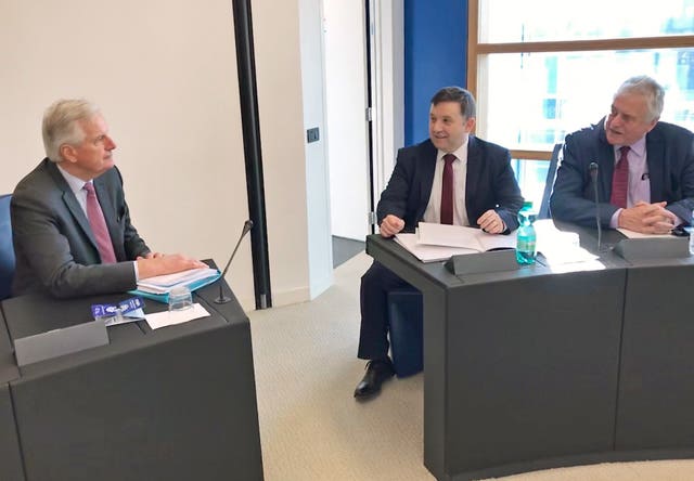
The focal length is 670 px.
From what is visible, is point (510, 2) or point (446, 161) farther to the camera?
point (510, 2)

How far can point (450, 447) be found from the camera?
198 cm

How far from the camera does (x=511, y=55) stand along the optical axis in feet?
13.2

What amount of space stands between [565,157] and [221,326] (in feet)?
5.15

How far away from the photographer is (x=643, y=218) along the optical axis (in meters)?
2.24

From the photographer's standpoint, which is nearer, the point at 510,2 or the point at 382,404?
the point at 382,404

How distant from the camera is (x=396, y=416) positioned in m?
2.48

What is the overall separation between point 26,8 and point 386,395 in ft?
7.08

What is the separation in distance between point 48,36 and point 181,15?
574 mm

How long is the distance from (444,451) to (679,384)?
76 cm

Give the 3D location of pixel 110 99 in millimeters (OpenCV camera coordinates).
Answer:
(-1055, -630, 2967)

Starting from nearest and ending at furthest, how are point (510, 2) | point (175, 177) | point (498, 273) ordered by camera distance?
1. point (498, 273)
2. point (175, 177)
3. point (510, 2)

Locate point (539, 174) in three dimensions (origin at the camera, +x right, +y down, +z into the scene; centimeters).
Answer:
(120, -41, 416)

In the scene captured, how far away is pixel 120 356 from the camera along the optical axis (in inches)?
59.4

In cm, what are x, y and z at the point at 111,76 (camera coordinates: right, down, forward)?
(-104, -73, 295)

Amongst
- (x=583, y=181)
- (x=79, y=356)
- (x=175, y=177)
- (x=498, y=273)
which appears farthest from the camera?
(x=175, y=177)

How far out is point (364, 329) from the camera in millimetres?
2672

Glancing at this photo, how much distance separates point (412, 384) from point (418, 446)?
0.44 m

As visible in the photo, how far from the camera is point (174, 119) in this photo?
312 cm

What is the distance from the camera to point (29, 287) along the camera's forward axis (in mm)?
1995

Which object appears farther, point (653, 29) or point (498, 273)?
point (653, 29)

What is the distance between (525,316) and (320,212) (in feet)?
6.18

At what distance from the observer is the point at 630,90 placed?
2.34 m
